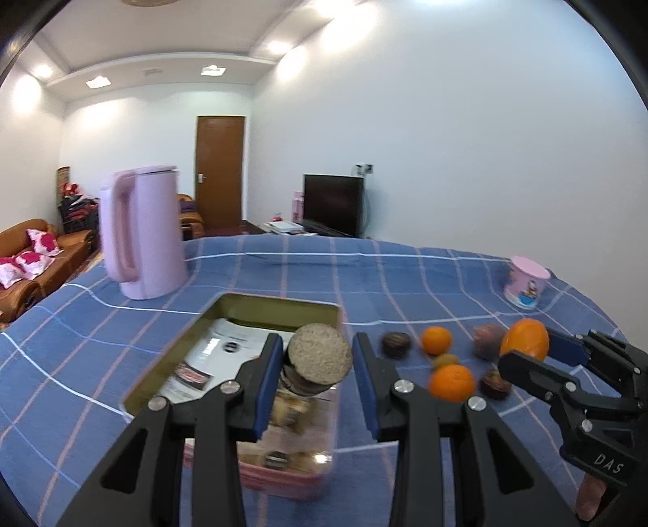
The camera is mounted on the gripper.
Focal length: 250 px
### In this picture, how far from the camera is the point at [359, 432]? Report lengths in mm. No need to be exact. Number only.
172

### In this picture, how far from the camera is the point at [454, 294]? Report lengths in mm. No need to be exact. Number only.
425

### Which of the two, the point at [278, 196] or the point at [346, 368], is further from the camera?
point at [278, 196]

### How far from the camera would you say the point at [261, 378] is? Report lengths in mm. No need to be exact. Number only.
85

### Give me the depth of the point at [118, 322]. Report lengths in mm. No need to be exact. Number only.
265

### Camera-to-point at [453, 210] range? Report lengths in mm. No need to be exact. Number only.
1191

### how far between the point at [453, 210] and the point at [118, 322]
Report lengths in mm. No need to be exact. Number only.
1460

